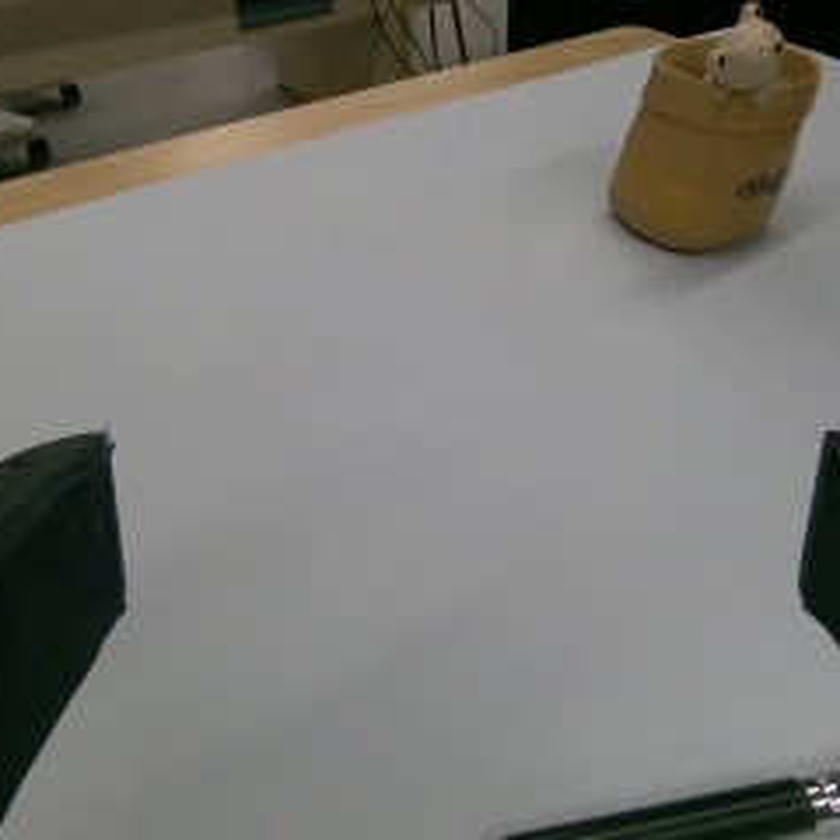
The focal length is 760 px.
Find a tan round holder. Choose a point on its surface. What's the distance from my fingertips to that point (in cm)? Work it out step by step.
Where the fingertips would meet: pixel (447, 468), depth ≈ 11.4 cm
Tan round holder: pixel (708, 145), depth ≈ 33.2 cm
Forward = object depth − fingertip depth = 33.2 − 11.4 = 21.8 cm
Right of the fingertips ≈ 13.4 cm
Down from the fingertips ≈ -12.8 cm
Total distance = √(forward² + right² + down²) = √(21.8² + 13.4² + (-12.8)²) = 28.6 cm
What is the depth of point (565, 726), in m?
0.20
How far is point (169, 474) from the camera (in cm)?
26.3
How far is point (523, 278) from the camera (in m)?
0.35
